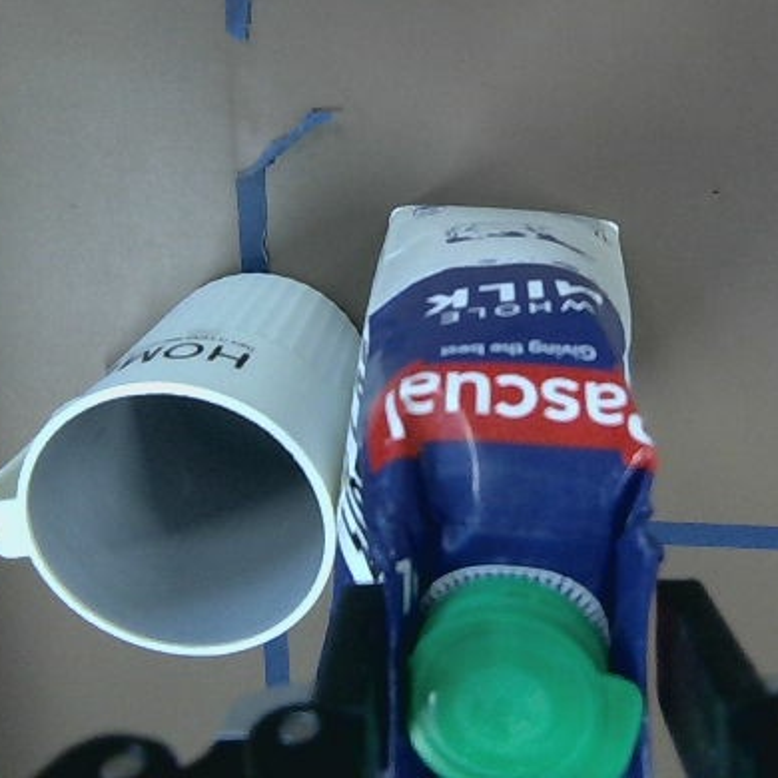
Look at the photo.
> What's the distance between the gripper's fingertips and the green cap at pixel [517, 697] (inches)?
0.7 inches
